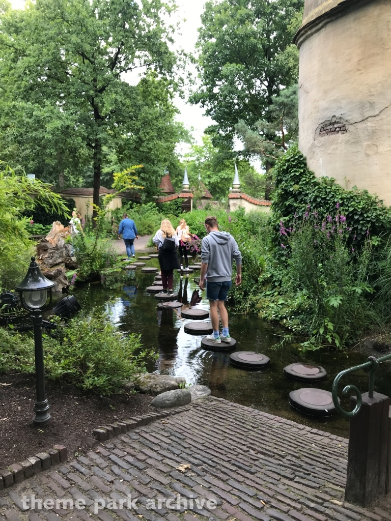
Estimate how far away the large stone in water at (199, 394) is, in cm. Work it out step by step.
Endpoints: (191, 397), (210, 390)
Real size ≈ 24.8 cm
Apparent size = sqrt((210 - 191)^2 + (397 - 390)^2) = 20 px
Focal length ≈ 380 px
Distance from the camera = focal length * real size / apparent size = 380 * 24.8 / 20 = 471.2 cm
